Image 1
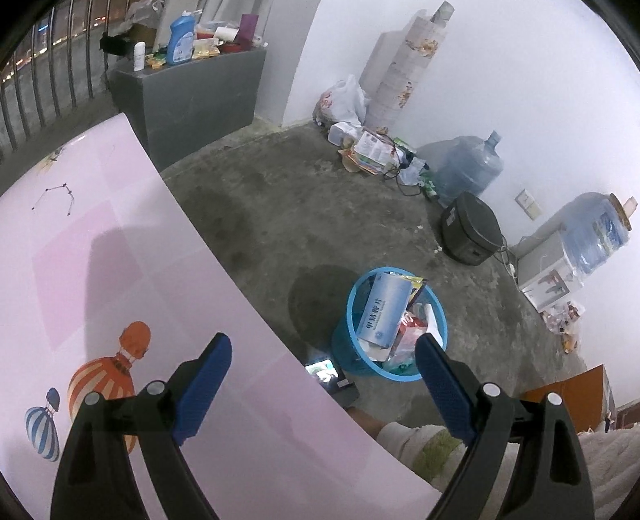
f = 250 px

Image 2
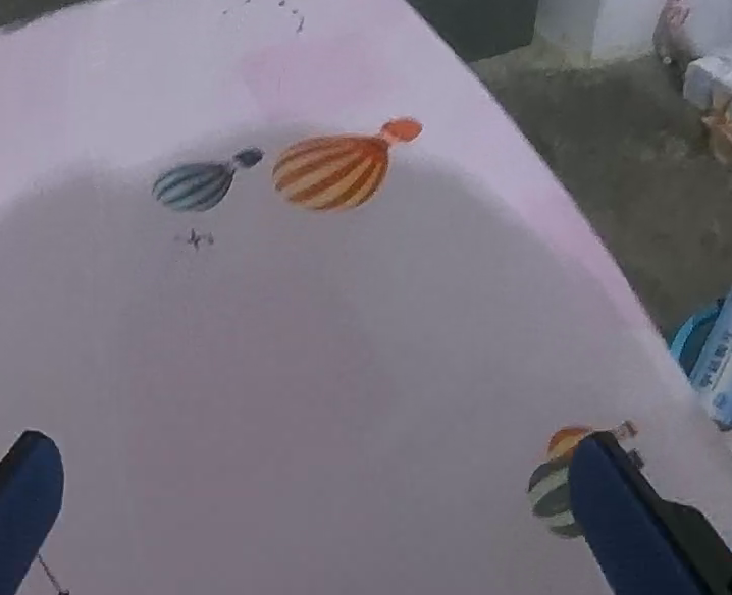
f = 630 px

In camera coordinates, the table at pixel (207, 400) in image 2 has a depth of 22.8 cm.
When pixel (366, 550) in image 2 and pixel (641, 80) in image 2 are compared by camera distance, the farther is pixel (641, 80) in image 2.
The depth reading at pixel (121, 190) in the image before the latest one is 16.3 cm.
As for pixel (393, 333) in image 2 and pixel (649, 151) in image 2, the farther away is pixel (649, 151) in image 2.
